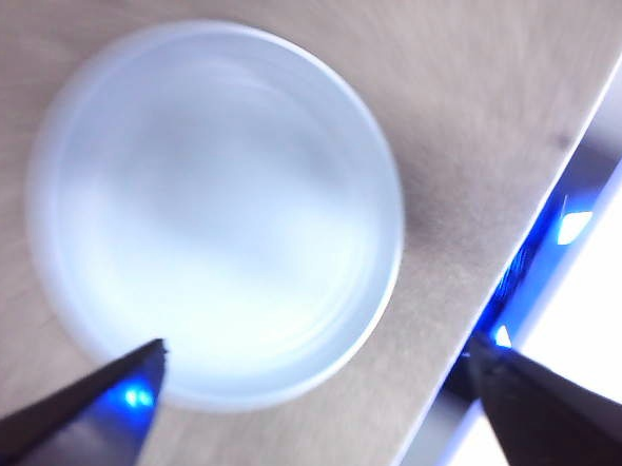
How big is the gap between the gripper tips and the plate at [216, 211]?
Around 15.9 cm, I'd say.
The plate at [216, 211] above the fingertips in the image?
Yes.
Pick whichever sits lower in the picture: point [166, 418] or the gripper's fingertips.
In the picture, point [166, 418] appears lower than the gripper's fingertips.
